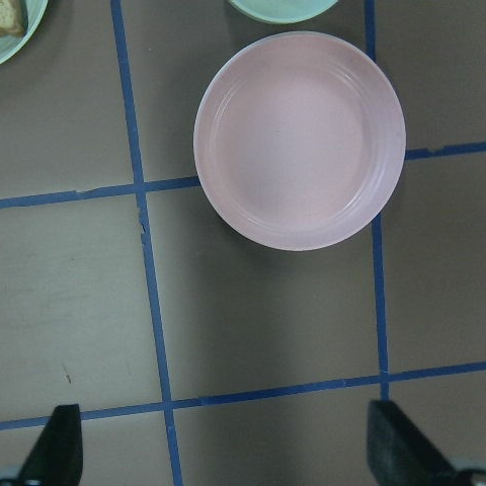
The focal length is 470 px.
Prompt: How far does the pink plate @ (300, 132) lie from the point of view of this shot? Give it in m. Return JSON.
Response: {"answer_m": 0.467}

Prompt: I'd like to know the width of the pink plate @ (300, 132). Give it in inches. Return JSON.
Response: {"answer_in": 7.9}

